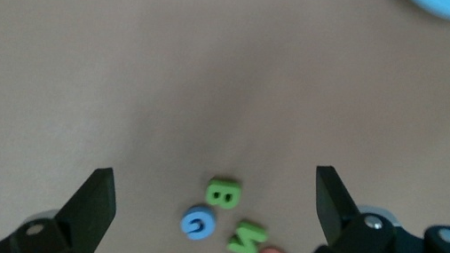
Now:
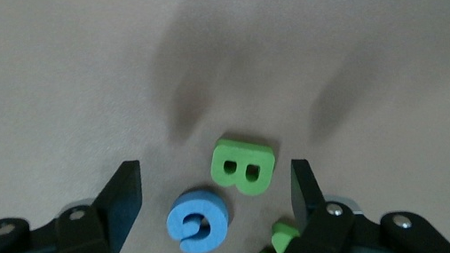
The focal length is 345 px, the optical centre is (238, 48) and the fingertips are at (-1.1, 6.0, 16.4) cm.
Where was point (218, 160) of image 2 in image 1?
[211, 192]
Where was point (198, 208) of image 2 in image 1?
[198, 216]
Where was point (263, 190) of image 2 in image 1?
[233, 206]
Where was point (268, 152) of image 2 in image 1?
[236, 186]
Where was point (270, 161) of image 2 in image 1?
[237, 191]
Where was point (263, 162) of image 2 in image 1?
[234, 192]
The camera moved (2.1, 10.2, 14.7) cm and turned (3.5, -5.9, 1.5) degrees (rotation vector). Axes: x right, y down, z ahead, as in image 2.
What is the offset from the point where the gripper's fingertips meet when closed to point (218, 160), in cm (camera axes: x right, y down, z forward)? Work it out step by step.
In image 1: (211, 192)
Lens distortion: small
With the camera's turn undone = (211, 192) rotated by (-3.5, 5.9, -1.5) degrees = (250, 217)
Parallax in y = 217 - 160 = 57 px
Pixels from centre = 217 - 48 = 169 px
Depth = (focal length * move down - pixels from centre * move ahead) / parallax = (345 * 10.2 - 169 * 14.7) / 57 = (3519 - 2484.3) / 57 = 1034.7 / 57 = 18.2 cm
Right of the camera = (x - centre x) * depth / focal length = (218 - 238) * 18.2 / 345 = -1.1 cm
Down from the camera = (y - centre y) * depth / focal length = (160 - 48) * 18.2 / 345 = 5.9 cm
From the fingertips = (right, down, depth) - fingertips = (-1.1, 5.9, 18.2) - (-1.1, 6.0, 16.4) = (0.0, -0.1, 1.8) cm
If I closed now, would that point be between the fingertips? no
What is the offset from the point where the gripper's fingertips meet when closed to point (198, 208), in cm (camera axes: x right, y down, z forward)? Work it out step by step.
In image 1: (198, 216)
Lens distortion: small
With the camera's turn undone = (198, 216) rotated by (-3.5, 5.9, -1.5) degrees = (238, 242)
Parallax in x = 238 - 198 = 40 px
Pixels from centre = 238 - 238 = 0 px
Depth = (focal length * move right - pixels from centre * move ahead) / parallax = (345 * 2.1 - 0 * 14.7) / 40 = (724.5 - 0) / 40 = 724.5 / 40 = 18.1 cm
Right of the camera = (x - centre x) * depth / focal length = (198 - 238) * 18.1 / 345 = -2.1 cm
Down from the camera = (y - centre y) * depth / focal length = (208 - 48) * 18.1 / 345 = 8.4 cm
From the fingertips = (right, down, depth) - fingertips = (-2.1, 8.4, 18.1) - (-1.1, 6.0, 16.4) = (-1.0, 2.4, 1.7) cm
If I closed now, would that point be between the fingertips? no
